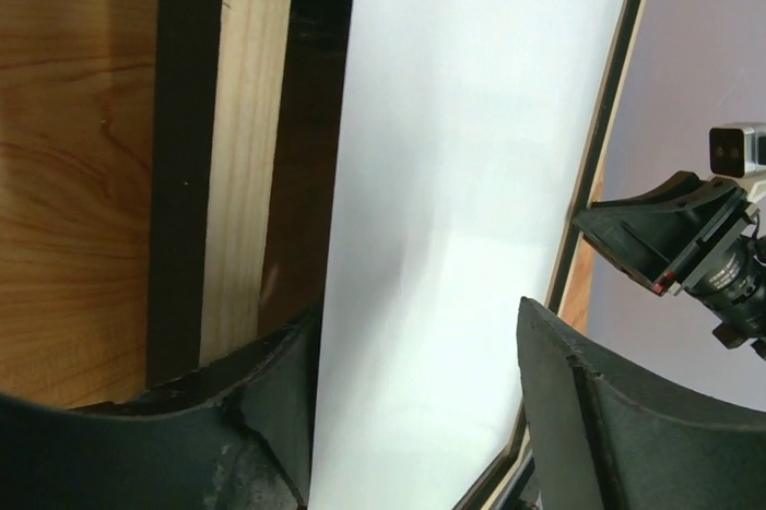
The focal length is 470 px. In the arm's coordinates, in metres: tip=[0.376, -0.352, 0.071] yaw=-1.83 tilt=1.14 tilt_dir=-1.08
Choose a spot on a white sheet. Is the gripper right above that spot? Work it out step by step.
White sheet: at (478, 57)
Spot straight below the gripper: (333, 287)
Error right in the image ≈ 0.084 m
Error up in the image ≈ 0.089 m
Image right, in the arm's axes = (cos(yaw), sin(yaw)) = (cos(-1.83), sin(-1.83)) = (-0.256, -0.967)
Image up, in the arm's axes = (-sin(yaw), cos(yaw)) = (0.967, -0.256)
Move = error right · image right + error up · image up = 0.084 · (-0.256, -0.967) + 0.089 · (0.967, -0.256) = (0.065, -0.104) m
New position = tip + move = (0.376, -0.352) + (0.065, -0.104) = (0.441, -0.456) m
Length of the move = √(0.065² + (-0.104)²) = 0.123 m
Lined up (within 0.02 m)? 0.123 ≥ 0.02, so no
